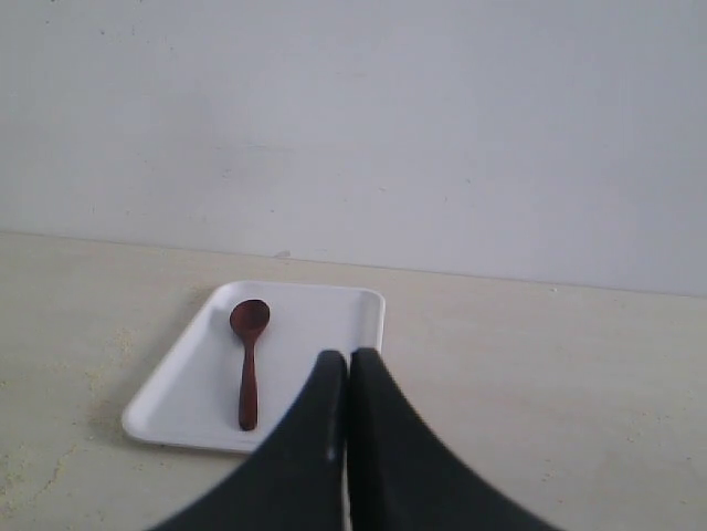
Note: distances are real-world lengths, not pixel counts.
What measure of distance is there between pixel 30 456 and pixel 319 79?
0.448m

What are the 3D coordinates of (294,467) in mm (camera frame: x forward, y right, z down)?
(73, -8, 30)

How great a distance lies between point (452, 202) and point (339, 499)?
1.984 feet

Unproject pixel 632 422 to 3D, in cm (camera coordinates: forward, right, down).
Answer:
(44.8, 22.9, 14.6)

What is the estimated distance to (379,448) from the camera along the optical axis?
78 mm

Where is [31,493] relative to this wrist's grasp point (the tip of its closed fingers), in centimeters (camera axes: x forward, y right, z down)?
(25.2, -21.6, 13.9)

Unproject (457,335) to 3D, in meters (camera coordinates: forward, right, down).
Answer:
(0.562, 0.110, 0.096)

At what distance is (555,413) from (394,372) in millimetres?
139

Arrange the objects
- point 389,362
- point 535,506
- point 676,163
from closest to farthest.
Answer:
1. point 535,506
2. point 389,362
3. point 676,163

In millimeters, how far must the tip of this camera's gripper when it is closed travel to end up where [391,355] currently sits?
416

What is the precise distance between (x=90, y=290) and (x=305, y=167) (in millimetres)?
291

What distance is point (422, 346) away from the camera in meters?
0.544

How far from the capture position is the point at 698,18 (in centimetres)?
52.2

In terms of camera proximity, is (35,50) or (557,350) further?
(35,50)

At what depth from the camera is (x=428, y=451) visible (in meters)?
0.078

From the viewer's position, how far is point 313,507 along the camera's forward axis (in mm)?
63

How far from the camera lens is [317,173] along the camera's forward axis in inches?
26.33

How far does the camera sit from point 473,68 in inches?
22.82

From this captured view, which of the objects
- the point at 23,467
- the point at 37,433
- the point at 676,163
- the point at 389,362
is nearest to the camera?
the point at 23,467

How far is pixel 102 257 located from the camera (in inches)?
28.63

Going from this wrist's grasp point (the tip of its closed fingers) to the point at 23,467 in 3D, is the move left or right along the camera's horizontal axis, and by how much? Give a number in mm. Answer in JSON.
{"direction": "left", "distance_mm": 234}

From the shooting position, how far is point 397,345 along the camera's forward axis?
0.543 m

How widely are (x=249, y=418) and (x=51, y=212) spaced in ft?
1.679

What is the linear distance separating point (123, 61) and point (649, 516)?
0.675 meters

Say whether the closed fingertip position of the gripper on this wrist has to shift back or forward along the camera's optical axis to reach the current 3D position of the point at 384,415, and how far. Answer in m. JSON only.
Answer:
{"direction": "back", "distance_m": 0.033}

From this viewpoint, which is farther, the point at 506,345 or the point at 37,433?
the point at 506,345

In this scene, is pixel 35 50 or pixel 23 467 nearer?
pixel 23 467
